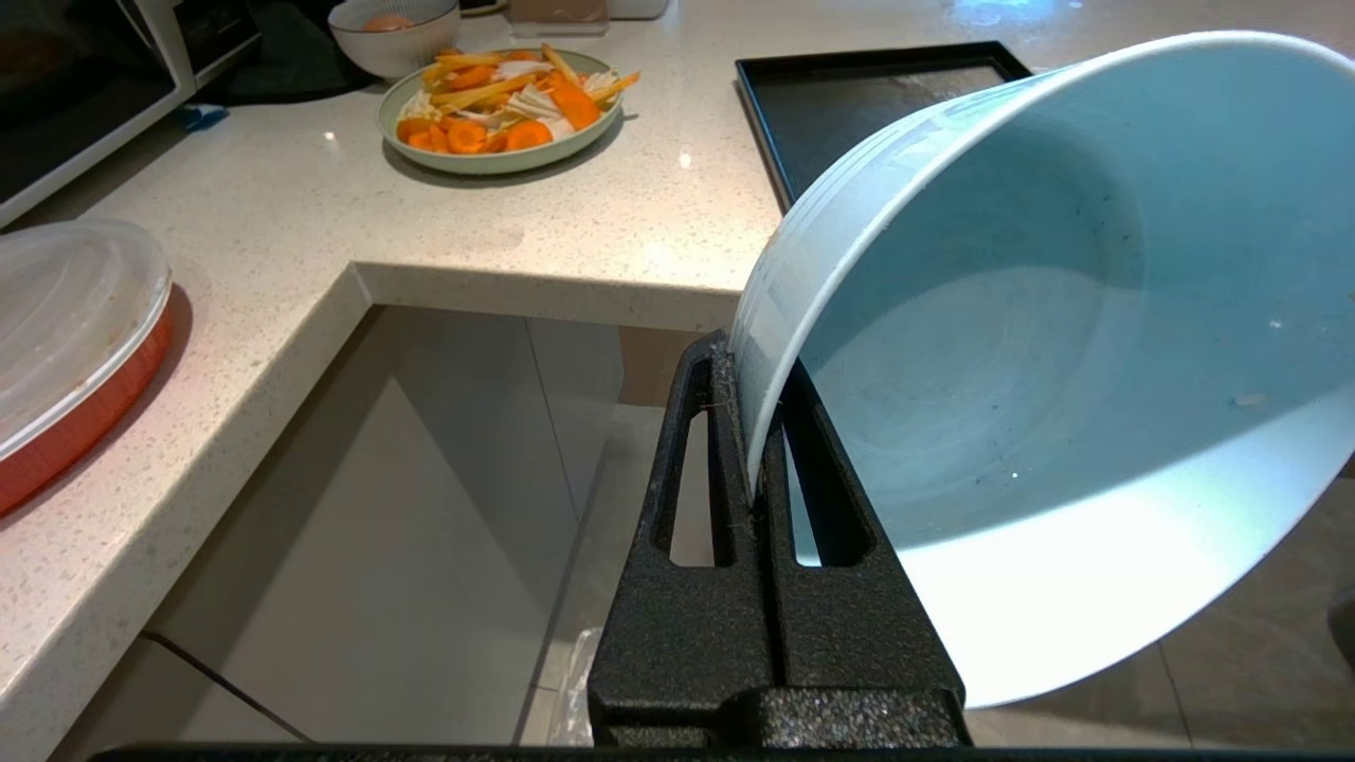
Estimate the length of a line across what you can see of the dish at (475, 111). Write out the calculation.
Actual span ≈ 18.6 cm
Edges: (378, 117), (620, 104)
Span in the image = √((620 - 378)² + (117 - 104)²) = 242 px
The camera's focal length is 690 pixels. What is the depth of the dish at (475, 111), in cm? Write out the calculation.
Distance = focal length · actual span / span in the image = 690 · 18.6 / 242 = 53.0 cm
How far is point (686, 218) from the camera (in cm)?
47.3
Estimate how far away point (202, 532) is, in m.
0.348
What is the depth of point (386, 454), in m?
0.545
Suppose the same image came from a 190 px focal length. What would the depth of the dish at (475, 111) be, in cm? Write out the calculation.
Distance = focal length · actual span / span in the image = 190 · 18.6 / 242 = 14.6 cm
